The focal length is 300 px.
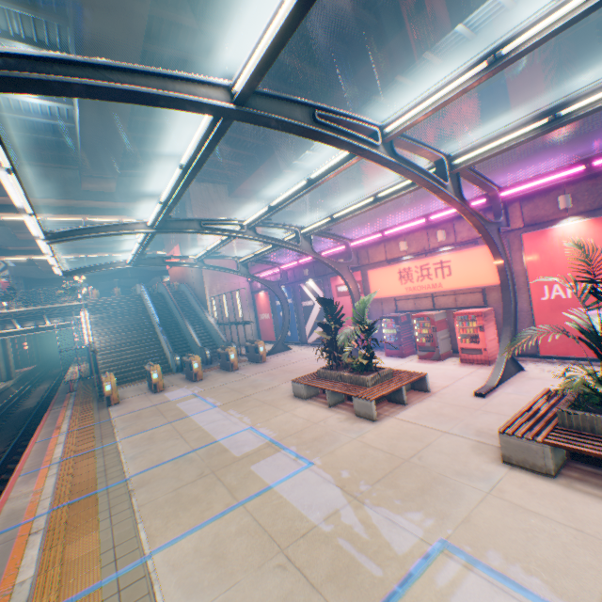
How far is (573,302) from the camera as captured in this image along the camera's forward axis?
971 centimetres

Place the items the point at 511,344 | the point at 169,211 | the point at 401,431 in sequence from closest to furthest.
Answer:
the point at 511,344 → the point at 401,431 → the point at 169,211

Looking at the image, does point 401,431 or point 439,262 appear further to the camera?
point 439,262

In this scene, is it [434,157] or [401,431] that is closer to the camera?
[401,431]

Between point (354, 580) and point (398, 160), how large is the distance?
7.83 meters

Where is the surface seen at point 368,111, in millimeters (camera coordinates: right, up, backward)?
(4556, 12840, -20391)

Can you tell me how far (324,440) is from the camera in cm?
742

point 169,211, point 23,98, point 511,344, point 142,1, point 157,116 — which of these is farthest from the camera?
point 157,116

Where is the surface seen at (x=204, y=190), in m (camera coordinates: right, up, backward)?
(-8.60, 9.86, -26.86)

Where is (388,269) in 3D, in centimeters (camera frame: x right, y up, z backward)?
(440, 159, -1523)

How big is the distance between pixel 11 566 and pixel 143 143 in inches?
884

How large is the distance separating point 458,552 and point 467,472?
180 centimetres

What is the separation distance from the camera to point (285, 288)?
2345 cm

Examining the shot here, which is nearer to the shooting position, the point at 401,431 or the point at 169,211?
the point at 401,431

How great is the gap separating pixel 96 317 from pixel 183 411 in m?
16.9

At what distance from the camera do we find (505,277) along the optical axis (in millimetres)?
10016

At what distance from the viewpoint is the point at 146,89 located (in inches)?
157

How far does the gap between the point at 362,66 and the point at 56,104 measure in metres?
15.3

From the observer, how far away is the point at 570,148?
9.40 m

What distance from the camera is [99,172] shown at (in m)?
20.0

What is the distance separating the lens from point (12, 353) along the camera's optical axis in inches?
1222

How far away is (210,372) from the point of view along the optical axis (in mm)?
17922

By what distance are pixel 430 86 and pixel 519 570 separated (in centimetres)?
2120
